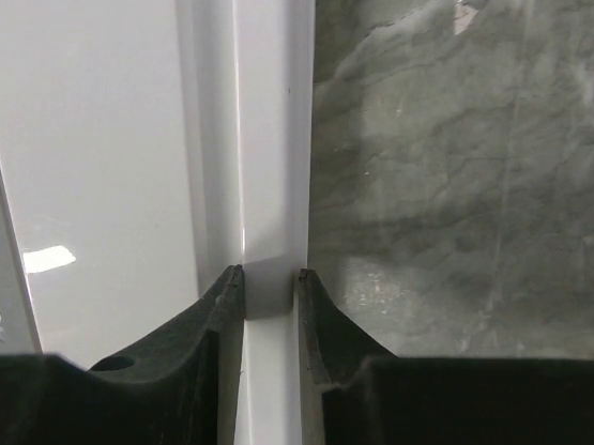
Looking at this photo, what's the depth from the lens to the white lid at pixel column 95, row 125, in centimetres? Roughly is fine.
13 cm.
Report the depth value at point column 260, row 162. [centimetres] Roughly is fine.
Close to 13 cm.
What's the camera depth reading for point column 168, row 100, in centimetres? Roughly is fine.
13 cm, roughly.
